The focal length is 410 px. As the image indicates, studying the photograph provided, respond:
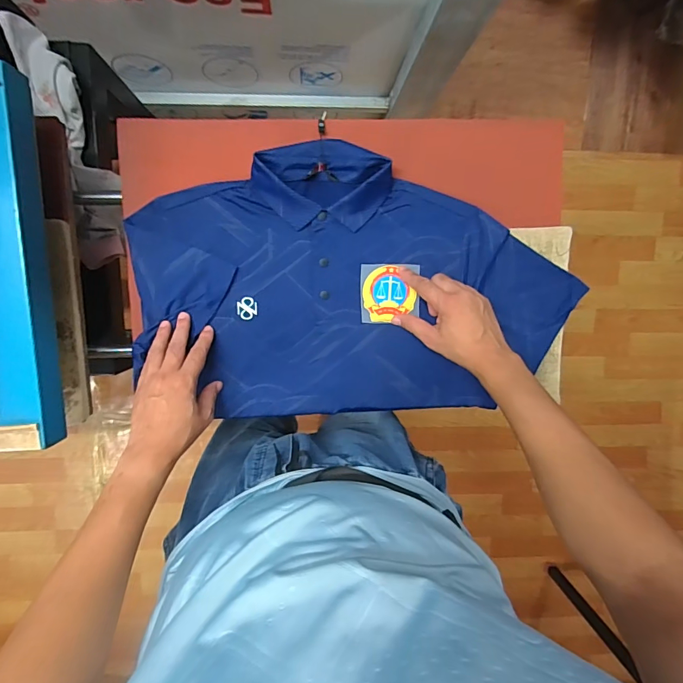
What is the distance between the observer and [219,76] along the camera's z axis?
1030 mm

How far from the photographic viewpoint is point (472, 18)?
2.423ft

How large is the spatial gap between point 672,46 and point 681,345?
3.250ft

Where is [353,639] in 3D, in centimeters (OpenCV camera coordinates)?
(0.7, 17.7, 24.7)

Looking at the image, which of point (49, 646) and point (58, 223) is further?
point (58, 223)

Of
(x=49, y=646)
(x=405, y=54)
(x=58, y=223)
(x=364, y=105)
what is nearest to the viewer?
(x=49, y=646)

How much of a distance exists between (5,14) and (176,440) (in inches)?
26.16

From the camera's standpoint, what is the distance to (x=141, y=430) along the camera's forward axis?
468 mm

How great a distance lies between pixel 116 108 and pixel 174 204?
416 mm

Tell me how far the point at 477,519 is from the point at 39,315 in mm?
1483

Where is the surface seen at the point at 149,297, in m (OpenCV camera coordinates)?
(-0.257, -0.058, 0.554)

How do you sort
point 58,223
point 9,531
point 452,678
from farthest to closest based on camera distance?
point 9,531 > point 58,223 > point 452,678

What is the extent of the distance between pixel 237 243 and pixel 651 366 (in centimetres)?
158.3

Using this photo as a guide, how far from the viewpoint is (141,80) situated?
102.5cm

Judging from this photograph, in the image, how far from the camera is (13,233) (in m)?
0.439

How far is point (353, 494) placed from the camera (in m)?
0.359

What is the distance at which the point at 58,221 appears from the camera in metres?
0.534

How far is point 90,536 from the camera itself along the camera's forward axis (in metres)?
0.386

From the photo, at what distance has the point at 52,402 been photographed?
487mm

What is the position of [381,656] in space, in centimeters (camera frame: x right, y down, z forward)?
(2.3, 18.2, 23.9)

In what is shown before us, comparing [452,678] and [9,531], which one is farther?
[9,531]

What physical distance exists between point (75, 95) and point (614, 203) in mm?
1525

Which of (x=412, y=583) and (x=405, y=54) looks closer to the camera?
(x=412, y=583)
